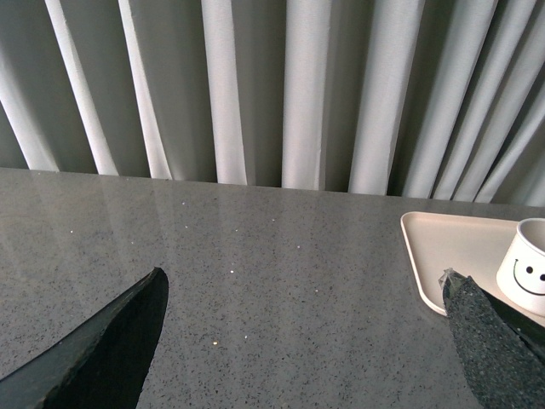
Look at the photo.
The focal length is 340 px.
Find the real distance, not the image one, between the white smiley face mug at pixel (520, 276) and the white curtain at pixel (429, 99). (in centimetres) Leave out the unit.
30.6
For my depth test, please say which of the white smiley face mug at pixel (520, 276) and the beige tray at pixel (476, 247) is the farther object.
beige tray
